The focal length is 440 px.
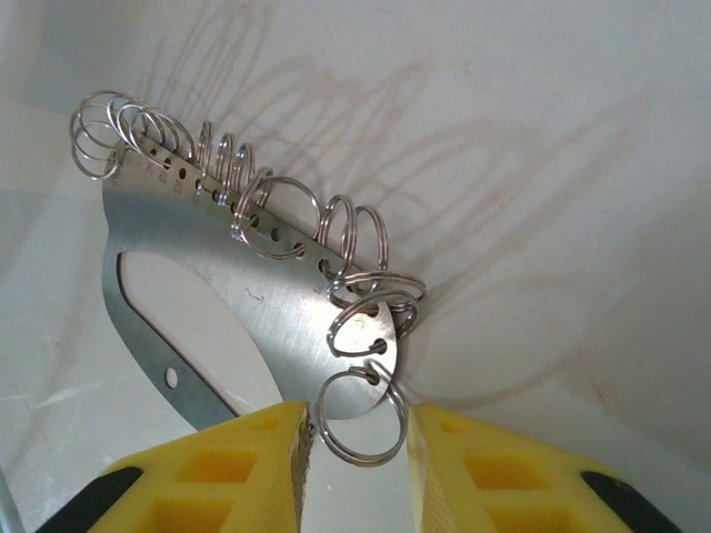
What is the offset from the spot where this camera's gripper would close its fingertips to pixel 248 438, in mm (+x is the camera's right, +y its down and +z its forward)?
(-19, -5, -21)

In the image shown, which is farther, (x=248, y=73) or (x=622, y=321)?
(x=248, y=73)

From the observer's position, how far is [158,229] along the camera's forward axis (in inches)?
6.50

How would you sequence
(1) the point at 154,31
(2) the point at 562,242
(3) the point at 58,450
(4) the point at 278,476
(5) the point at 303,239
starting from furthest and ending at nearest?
(3) the point at 58,450 > (1) the point at 154,31 > (5) the point at 303,239 > (2) the point at 562,242 > (4) the point at 278,476

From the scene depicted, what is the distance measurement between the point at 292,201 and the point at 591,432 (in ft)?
0.309

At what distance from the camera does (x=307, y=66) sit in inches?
4.98

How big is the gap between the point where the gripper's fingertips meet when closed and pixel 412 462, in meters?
0.014

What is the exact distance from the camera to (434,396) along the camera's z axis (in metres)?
0.105

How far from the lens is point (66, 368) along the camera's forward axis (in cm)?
20.7

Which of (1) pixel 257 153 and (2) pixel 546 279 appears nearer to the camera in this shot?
(2) pixel 546 279

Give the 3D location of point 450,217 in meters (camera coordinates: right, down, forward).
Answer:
(0.023, -0.012, 0.103)

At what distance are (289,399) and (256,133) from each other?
0.271ft

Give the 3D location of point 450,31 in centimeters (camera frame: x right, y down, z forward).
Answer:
(2.3, -5.6, 10.3)

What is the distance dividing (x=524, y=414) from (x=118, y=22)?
21.2 centimetres

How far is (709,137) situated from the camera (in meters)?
0.077

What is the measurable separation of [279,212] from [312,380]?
5.1 cm

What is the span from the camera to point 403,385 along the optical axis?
0.109 meters

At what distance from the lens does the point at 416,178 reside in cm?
10.8

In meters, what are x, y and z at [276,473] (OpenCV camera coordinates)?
(-0.011, 0.030, 0.063)

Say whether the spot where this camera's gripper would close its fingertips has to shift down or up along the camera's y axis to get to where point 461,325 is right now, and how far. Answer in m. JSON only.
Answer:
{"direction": "up", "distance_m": 0.020}

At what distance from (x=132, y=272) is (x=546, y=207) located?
15.6 cm

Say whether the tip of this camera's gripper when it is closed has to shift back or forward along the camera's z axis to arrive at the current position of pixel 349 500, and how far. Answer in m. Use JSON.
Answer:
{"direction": "forward", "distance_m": 0.024}

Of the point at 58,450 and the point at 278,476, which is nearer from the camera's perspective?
the point at 278,476

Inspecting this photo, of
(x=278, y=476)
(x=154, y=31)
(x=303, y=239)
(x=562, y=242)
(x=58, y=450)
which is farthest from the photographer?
(x=58, y=450)

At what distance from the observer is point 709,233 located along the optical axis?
0.251 ft

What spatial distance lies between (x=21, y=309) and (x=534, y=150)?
0.267 metres

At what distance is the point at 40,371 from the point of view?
0.223 m
